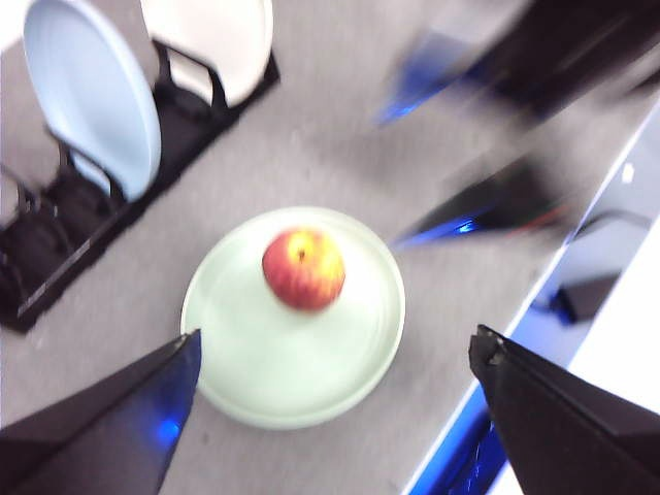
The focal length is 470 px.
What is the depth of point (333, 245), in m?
0.401
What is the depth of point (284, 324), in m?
0.434
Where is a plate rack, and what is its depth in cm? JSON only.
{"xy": [61, 257], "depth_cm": 49.4}
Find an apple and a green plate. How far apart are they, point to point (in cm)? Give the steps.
Apple: at (304, 268), depth ≈ 37.9 cm
Green plate: at (258, 381), depth ≈ 41.1 cm
Offset in the image plane ≈ 10.9 cm
Depth offset = 41.1 - 37.9 = 3.2 cm
Total distance = √(offset in the image plane² + depth offset²) = √(10.9² + 3.2²) = 11.4 cm
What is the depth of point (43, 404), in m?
0.441
